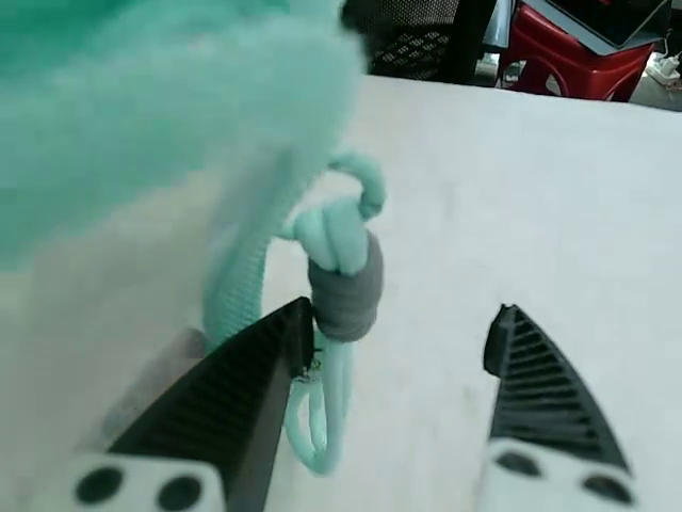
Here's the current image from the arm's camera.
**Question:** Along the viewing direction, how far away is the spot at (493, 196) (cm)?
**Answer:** around 30.6 cm

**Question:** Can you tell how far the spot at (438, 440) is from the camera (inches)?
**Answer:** around 8.4 in

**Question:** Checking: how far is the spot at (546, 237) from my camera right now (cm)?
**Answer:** around 28.8 cm

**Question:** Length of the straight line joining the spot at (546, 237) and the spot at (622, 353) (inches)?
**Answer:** around 3.0 in

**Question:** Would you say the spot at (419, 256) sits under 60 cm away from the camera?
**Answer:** yes

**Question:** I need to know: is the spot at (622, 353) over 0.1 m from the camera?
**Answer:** yes

